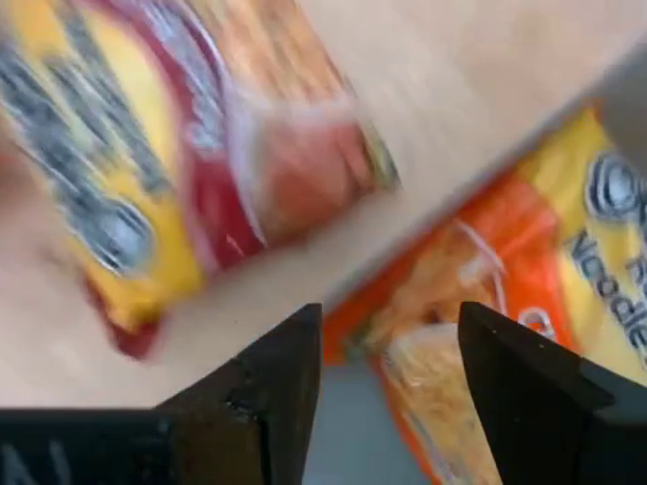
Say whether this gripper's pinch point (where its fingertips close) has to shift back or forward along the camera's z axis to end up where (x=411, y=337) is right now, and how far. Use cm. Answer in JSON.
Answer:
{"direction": "forward", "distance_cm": 3.6}

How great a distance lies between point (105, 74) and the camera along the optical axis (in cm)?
13.7

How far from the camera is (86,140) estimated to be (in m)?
0.135

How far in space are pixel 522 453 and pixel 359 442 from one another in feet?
0.330

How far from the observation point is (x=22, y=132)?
0.459 ft

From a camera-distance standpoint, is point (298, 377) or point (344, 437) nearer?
point (298, 377)

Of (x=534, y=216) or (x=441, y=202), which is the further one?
(x=441, y=202)

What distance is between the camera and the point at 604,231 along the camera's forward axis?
0.135 metres

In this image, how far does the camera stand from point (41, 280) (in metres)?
0.174

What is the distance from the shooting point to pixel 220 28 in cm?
13.6

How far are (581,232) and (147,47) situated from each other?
5.86 inches

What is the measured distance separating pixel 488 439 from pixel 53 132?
14.7 cm

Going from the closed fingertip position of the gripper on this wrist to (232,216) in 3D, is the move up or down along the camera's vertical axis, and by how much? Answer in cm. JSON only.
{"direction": "up", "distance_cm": 2.7}

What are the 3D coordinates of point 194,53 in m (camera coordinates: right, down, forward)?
(-0.039, -0.058, 0.136)

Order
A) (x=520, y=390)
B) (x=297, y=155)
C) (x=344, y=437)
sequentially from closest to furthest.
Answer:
(x=520, y=390)
(x=297, y=155)
(x=344, y=437)

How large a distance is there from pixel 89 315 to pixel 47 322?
0.054 ft

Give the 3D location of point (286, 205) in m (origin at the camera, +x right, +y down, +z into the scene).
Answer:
(-0.011, -0.011, 0.133)

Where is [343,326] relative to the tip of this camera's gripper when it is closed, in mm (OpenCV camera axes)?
(-9, 11, 48)

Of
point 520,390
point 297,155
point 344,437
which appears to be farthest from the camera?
point 344,437

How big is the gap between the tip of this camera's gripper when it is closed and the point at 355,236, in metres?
0.063

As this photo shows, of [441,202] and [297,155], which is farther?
[441,202]

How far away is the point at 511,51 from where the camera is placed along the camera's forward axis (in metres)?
0.167

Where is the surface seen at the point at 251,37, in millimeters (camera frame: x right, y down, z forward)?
(-22, -64, 136)

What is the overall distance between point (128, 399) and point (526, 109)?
19.0 cm

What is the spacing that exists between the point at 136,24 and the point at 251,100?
0.046 m

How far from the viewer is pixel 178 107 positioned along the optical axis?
134 mm

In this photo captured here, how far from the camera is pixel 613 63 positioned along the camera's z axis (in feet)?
0.538
